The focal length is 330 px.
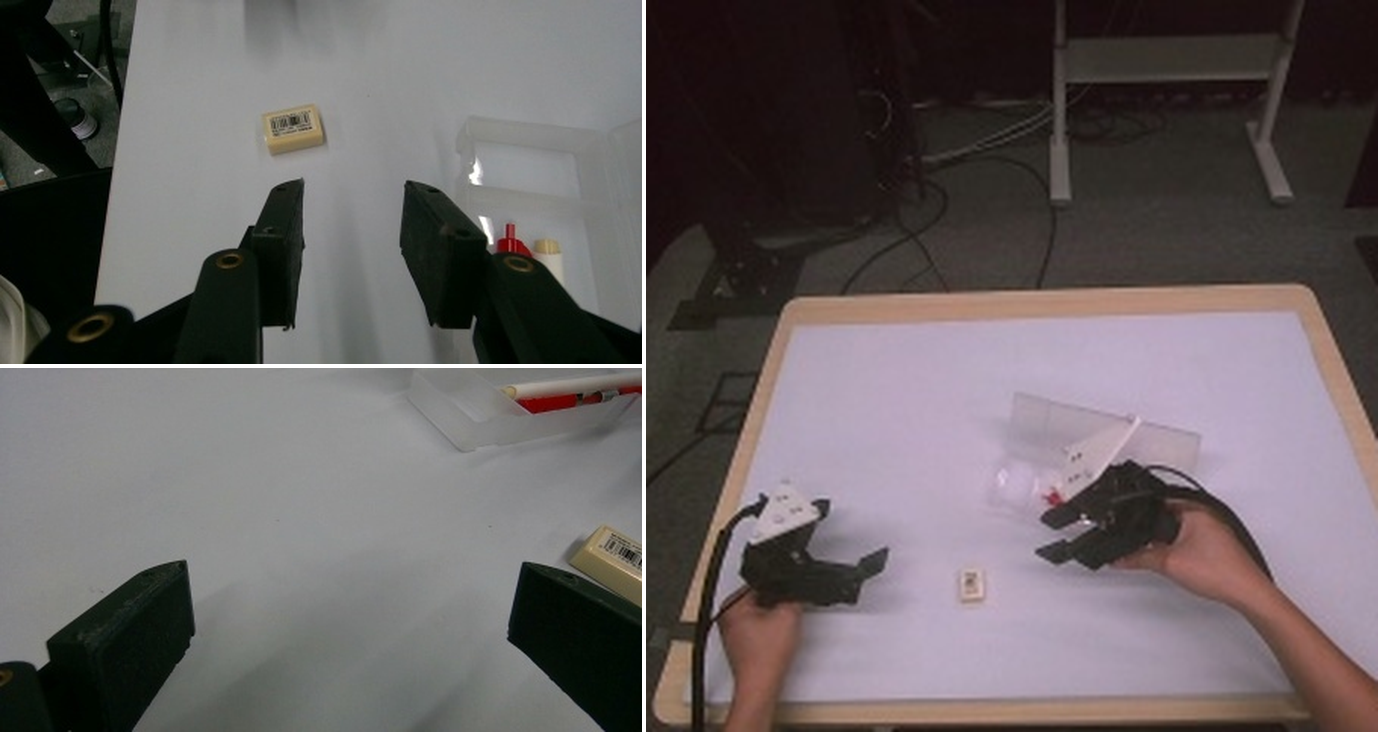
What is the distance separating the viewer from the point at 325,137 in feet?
0.660

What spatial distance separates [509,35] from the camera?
0.756ft

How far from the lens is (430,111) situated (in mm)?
206

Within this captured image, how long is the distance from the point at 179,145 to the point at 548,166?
21.9 centimetres

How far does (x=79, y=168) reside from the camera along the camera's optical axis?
0.461 meters

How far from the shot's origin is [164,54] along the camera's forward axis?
234 mm

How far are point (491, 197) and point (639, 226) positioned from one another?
0.246ft

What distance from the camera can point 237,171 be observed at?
0.194 meters

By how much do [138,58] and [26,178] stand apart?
3.233 feet

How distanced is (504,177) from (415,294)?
86 mm

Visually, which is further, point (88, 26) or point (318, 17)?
point (88, 26)

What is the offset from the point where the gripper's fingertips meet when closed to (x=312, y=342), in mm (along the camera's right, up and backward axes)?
(-13, -69, -43)

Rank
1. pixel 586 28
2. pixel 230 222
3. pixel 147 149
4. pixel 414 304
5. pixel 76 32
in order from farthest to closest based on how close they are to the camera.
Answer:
1. pixel 76 32
2. pixel 586 28
3. pixel 147 149
4. pixel 230 222
5. pixel 414 304

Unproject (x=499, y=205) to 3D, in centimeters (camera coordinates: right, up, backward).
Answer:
(9.8, -1.3, -17.9)

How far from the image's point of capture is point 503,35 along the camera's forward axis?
0.230m

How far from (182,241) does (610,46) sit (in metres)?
0.303

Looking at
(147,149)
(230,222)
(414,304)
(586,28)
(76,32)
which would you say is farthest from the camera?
(76,32)

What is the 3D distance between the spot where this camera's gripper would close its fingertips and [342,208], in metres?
0.070

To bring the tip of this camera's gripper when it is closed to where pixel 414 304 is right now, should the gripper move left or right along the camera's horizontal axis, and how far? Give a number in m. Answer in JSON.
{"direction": "right", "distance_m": 0.037}

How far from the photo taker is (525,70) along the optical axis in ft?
0.712

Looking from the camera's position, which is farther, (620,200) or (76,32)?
(76,32)

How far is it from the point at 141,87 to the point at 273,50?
9.3 cm

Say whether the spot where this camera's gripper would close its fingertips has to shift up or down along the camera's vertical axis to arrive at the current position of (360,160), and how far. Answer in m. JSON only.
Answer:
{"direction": "up", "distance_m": 0.019}

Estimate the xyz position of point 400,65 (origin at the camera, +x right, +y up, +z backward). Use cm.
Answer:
(5.4, 7.8, -22.2)

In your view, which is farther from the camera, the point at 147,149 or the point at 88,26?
the point at 88,26

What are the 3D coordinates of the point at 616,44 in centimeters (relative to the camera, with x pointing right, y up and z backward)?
(20.2, 9.3, -22.3)

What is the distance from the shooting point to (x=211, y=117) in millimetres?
210
